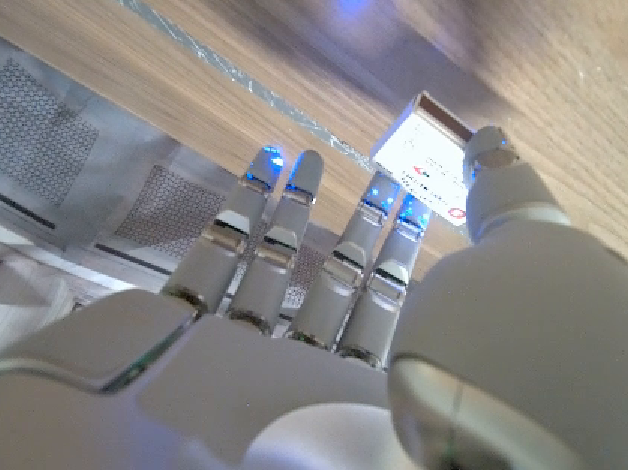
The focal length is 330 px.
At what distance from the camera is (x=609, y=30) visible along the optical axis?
0.10 metres

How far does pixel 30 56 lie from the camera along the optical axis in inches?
16.10

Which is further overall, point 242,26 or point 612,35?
point 242,26

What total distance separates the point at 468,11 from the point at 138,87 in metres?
0.32

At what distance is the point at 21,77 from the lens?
406 mm

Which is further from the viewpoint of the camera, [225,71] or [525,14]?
[225,71]

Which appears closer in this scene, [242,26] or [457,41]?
[457,41]

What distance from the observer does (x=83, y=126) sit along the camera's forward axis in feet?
1.42

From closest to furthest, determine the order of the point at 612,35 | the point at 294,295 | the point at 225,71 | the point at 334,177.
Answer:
the point at 612,35, the point at 225,71, the point at 334,177, the point at 294,295

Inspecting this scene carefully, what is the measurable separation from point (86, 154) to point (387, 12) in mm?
432

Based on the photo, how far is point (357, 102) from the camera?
19.5 centimetres

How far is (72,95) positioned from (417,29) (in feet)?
1.48

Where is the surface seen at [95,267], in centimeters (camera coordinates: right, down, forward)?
(-25.8, 3.7, 40.4)

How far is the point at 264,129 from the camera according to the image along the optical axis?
288mm

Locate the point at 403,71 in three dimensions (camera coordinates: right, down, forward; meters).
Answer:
(0.041, -0.069, 0.156)

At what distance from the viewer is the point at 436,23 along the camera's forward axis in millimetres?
128

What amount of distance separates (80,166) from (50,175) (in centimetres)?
3.3

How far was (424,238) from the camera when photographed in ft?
1.16

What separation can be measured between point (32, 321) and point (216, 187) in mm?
252

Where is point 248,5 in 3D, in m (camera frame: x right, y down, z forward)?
(-0.031, -0.100, 0.167)

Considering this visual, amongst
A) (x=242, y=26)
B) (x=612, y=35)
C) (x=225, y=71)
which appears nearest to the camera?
(x=612, y=35)

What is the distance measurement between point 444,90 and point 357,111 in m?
0.06

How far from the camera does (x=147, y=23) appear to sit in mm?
225
